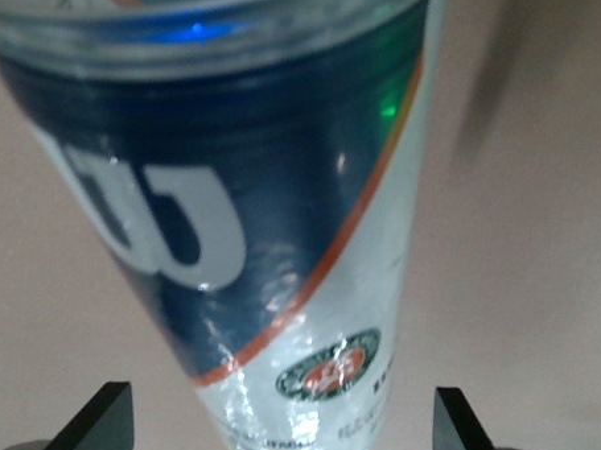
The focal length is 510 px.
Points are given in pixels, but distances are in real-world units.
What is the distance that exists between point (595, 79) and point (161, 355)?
221 millimetres

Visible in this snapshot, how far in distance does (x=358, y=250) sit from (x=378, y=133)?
33 mm

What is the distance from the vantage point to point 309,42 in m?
0.107

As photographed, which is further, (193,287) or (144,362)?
(144,362)

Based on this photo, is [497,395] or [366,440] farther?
[497,395]

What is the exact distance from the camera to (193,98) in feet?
0.342

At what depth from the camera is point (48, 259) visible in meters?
0.194

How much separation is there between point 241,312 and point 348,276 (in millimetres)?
31

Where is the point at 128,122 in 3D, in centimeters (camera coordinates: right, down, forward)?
(-3.6, -2.2, 10.8)

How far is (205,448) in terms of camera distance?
14.78 inches

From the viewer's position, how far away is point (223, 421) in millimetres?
185

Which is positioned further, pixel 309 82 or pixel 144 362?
pixel 144 362

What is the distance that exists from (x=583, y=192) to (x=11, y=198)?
19.7cm

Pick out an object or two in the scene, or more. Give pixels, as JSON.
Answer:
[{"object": "clear tennis ball can", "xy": [274, 231]}]

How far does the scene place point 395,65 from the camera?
123 mm

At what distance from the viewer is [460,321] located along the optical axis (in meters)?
0.250

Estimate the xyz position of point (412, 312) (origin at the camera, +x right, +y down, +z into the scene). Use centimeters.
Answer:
(5.3, 4.1, 24.0)

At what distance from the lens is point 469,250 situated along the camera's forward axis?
204 mm
